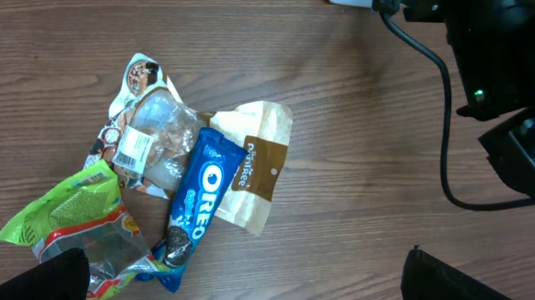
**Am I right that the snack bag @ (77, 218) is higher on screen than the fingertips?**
Yes

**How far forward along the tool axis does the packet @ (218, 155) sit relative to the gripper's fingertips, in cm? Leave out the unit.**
21.7

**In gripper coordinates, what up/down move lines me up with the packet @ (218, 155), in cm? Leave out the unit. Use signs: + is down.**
6.3

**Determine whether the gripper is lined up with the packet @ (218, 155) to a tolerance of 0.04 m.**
No

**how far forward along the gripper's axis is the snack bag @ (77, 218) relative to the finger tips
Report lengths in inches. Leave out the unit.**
7.1

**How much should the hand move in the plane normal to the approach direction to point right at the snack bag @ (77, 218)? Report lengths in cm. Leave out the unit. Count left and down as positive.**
[17.0, 11.8]

